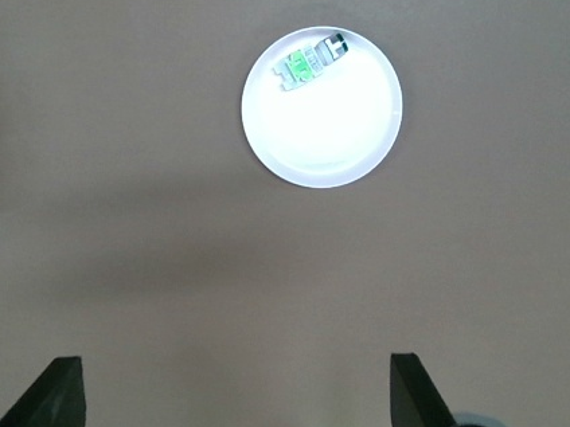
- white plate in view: yes
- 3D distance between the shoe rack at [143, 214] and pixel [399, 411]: not in view
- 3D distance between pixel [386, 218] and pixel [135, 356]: 36.4 centimeters
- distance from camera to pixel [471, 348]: 68.4 centimeters
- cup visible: no
